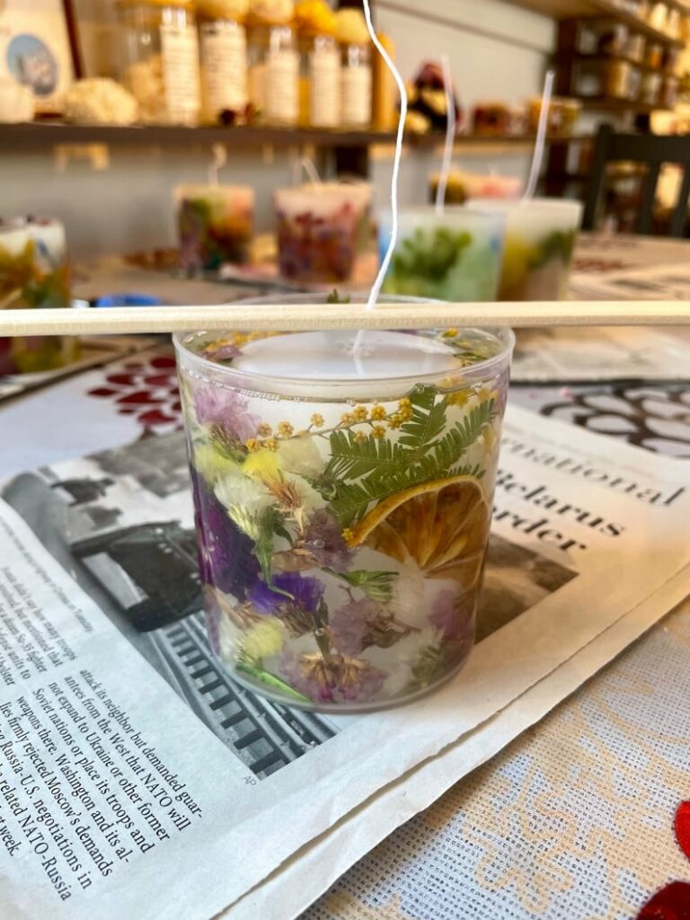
From the look of it, the glass jar rim is 10.1 inches from the camera.
From the look of it, the candle in clear glass located at (341, 503) is 10.4 inches from the camera.
From the look of it, the dried citrus slice located at (432, 527) is 10.9 inches from the camera.
From the look of it, the jar with label located at (355, 68) is 37.2 inches from the camera.
From the look of it, point (224, 676) is 12.1 inches from the camera.
From the look of it, point (401, 22) is 48.6 inches from the camera.
The distance between the lens and point (52, 498) is 16.6 inches.
Point (202, 78) is at a depth of 31.8 inches.
